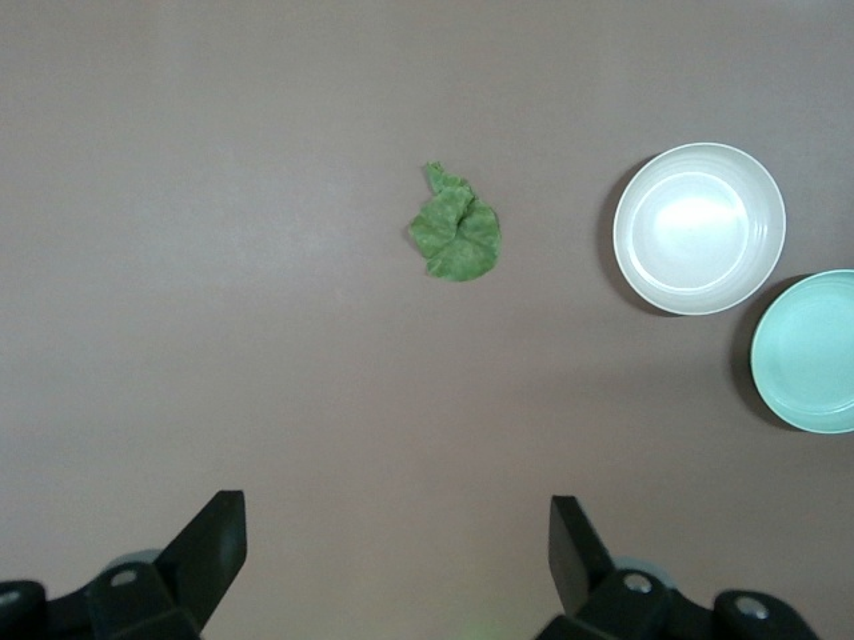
Question: Can you confirm whether the wrinkled green lettuce is wider than 50 millimeters?
Answer: Yes

Question: To place the mint-green plate at (x=802, y=354) at the wrinkled green lettuce, which direction across the image would it travel, left or right?
Answer: Left

Question: Relative to where the mint-green plate at (x=802, y=354) is in the frame, is the wrinkled green lettuce up or down?
Answer: Up

